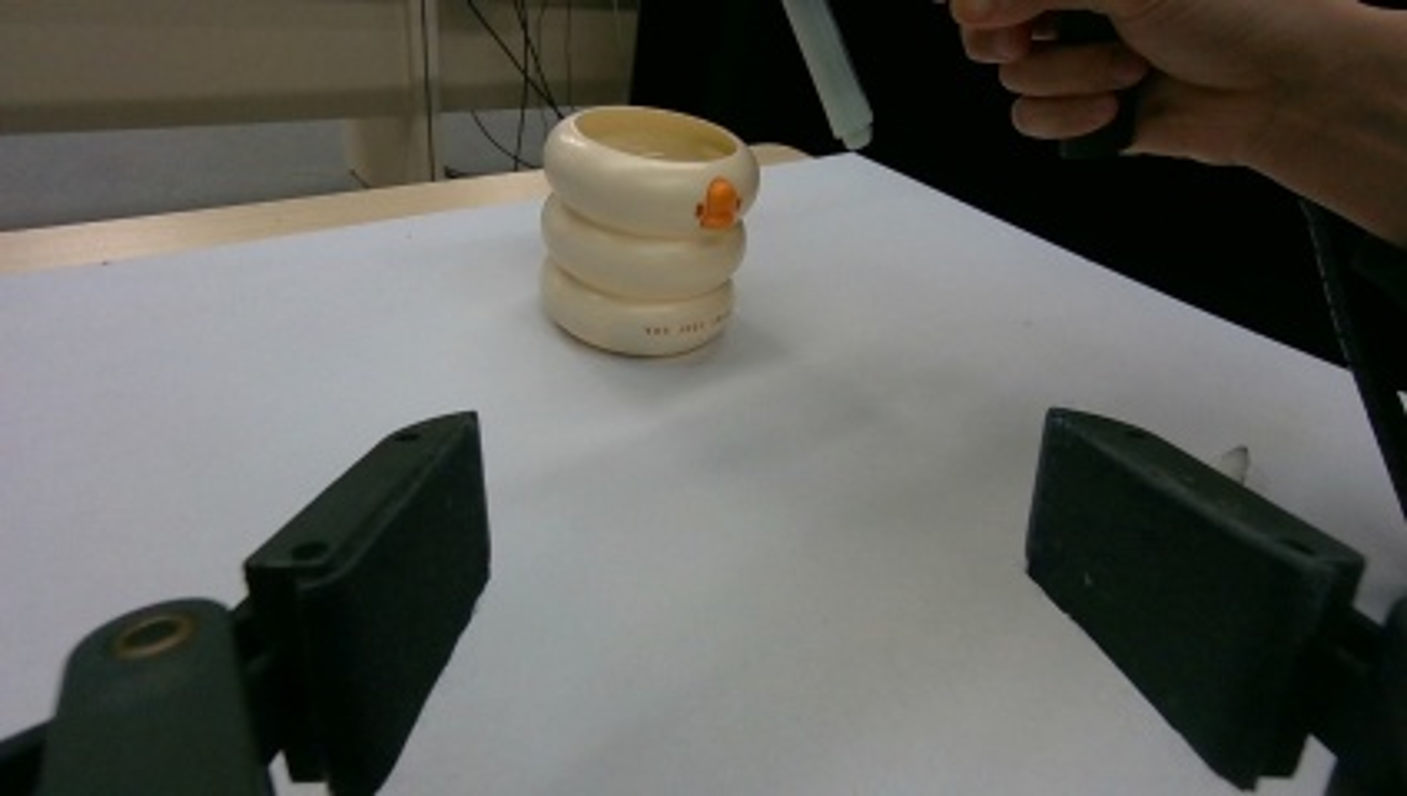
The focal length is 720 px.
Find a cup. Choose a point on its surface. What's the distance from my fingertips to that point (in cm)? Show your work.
Where the fingertips would meet: at (764, 445), depth ≈ 11.4 cm
Cup: at (645, 233), depth ≈ 32.0 cm
Forward = object depth - fingertip depth = 32.0 - 11.4 = 20.6 cm
Right of the fingertips ≈ -3.5 cm
Down from the fingertips ≈ -8.0 cm
Total distance = sqrt(forward^2 + right^2 + down^2) = sqrt(20.6^2 + (-3.5)^2 + (-8.0)^2) = 22.4 cm
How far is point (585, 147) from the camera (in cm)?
31.5
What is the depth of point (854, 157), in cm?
71.1
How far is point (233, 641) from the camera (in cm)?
5.7
